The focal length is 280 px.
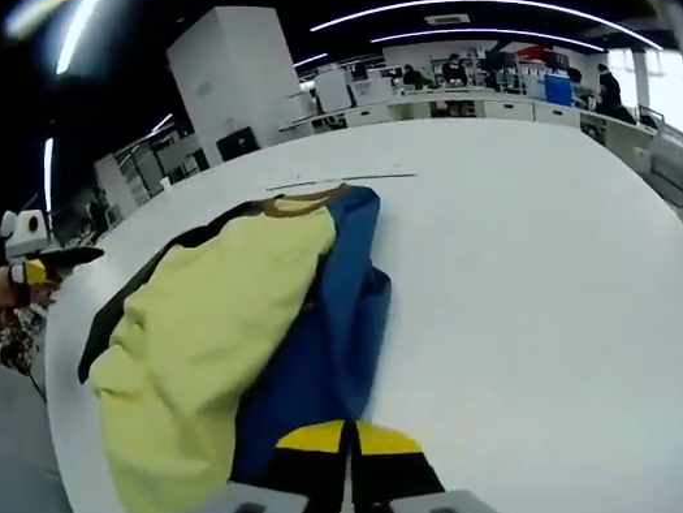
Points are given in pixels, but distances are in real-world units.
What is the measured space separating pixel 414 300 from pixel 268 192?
1.336 feet

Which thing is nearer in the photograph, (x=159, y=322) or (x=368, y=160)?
(x=159, y=322)

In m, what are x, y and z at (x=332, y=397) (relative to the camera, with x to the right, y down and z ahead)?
(-0.004, 0.065, 0.114)

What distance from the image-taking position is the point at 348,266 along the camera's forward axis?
19.5cm

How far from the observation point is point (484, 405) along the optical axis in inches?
4.24

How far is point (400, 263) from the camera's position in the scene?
0.219 meters

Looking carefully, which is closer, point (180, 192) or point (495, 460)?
point (495, 460)

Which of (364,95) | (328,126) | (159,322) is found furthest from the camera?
(328,126)

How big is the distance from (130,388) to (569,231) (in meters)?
0.423

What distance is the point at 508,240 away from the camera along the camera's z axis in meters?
0.208

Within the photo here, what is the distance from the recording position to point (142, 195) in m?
4.570

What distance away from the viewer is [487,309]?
15.7cm

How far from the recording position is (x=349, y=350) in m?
0.131

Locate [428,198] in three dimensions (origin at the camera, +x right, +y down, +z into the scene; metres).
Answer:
(0.101, -0.070, 0.307)

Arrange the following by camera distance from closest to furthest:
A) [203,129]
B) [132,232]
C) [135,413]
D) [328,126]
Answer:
[135,413], [132,232], [203,129], [328,126]

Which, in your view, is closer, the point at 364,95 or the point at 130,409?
the point at 130,409

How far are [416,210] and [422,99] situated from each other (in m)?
2.207

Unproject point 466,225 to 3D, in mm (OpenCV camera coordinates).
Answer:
(118, -32, 241)

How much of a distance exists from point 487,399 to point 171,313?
0.253m

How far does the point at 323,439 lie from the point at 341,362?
0.046 m

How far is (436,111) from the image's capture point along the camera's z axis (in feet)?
13.038

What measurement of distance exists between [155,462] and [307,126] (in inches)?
127.17

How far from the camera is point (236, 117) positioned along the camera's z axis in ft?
8.008
